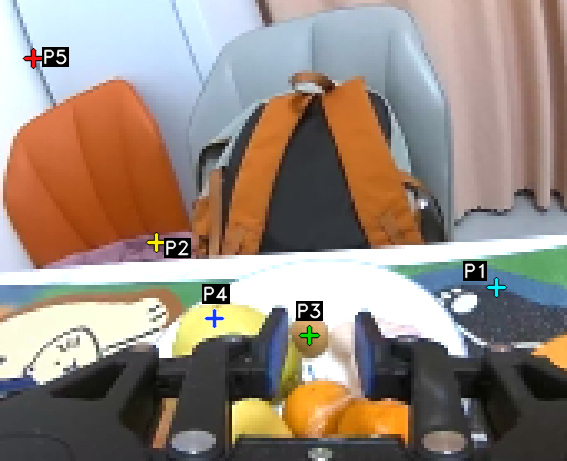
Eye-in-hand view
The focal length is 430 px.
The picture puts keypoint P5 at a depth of 40.1 inches.
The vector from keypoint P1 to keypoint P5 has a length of 50.2 inches.
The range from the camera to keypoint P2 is 40.5 inches.
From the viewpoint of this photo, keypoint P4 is 9.6 inches away.
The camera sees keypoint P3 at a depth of 10.3 inches.
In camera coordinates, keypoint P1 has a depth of 10.9 inches.
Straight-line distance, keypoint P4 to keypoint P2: 32.7 inches.
